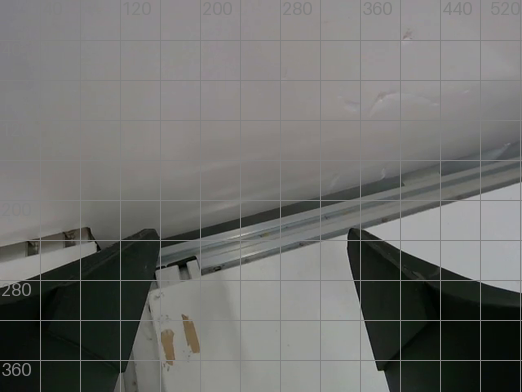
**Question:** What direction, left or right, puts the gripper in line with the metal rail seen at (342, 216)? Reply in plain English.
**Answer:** The lateral correction needed for the metal rail seen at (342, 216) is to the right.

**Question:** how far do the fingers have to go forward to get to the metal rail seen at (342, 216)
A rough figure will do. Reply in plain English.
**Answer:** In the pointing direction, the distance still to close between the jaws and the metal rail seen at (342, 216) is 14 cm.

